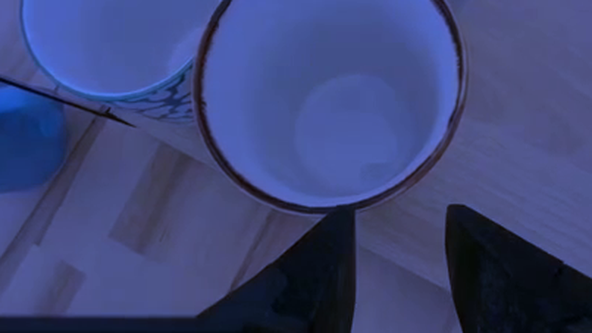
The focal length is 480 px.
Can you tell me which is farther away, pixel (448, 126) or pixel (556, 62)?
pixel (556, 62)

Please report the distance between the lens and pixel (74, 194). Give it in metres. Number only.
0.352

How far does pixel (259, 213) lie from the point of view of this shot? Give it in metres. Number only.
0.324

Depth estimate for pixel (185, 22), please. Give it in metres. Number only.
0.284

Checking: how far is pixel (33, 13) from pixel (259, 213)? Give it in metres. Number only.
0.173

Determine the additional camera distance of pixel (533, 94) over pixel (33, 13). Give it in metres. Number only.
0.053

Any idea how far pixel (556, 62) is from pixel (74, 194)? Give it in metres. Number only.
0.326

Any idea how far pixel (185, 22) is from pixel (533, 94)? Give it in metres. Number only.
0.206

